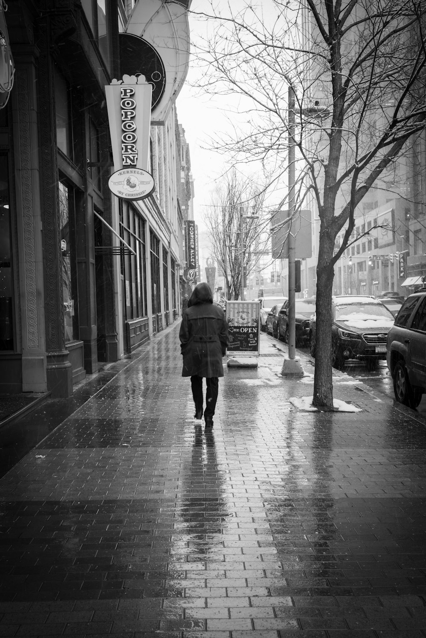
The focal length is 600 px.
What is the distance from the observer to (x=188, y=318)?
789cm

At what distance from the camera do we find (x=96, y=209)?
48.7ft

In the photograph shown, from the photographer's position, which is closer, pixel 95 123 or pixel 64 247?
pixel 64 247

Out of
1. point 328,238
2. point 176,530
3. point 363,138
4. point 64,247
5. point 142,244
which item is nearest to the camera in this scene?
point 176,530

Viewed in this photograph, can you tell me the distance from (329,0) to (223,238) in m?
26.3

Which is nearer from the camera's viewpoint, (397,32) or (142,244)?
(397,32)

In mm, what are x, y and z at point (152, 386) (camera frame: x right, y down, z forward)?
(-1153, 1279, 11336)

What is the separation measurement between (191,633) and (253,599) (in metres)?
0.49

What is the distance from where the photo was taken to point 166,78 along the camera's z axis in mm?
15383

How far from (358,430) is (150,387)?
15.2 ft

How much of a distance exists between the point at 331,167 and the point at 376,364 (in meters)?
7.73

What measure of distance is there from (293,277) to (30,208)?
20.8 ft

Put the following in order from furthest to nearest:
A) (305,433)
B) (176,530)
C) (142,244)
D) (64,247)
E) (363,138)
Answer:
(142,244) → (363,138) → (64,247) → (305,433) → (176,530)

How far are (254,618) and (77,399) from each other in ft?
23.5

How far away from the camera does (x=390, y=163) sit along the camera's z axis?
30.6 ft

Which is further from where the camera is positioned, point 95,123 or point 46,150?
point 95,123

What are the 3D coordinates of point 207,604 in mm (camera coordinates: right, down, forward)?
(-30, 1627, 3396)

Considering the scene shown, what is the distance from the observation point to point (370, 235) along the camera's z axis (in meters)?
10.6

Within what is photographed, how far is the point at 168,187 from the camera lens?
139 ft

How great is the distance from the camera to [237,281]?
3541 centimetres

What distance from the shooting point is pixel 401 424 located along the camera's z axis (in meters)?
7.98

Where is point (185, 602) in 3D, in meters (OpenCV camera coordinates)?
(-0.15, 1.62, 3.42)

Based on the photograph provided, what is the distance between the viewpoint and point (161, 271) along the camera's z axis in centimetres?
3334
